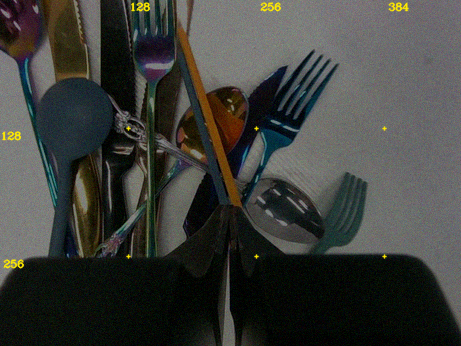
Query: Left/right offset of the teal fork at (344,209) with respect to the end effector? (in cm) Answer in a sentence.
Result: Compared with the fingertips, the teal fork at (344,209) sits off to the side by 7.7cm to the right.
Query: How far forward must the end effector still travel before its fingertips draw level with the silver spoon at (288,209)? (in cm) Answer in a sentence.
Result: For the fingertips to be even with the silver spoon at (288,209), the arm must advance 1.4cm.
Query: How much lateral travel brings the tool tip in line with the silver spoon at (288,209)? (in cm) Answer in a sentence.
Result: The left-right offset of the silver spoon at (288,209) with respect to the end effector is 3.6cm to the right.
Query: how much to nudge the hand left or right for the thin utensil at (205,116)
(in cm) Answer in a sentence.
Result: The left-right offset of the thin utensil at (205,116) with respect to the end effector is 1.3cm to the left.
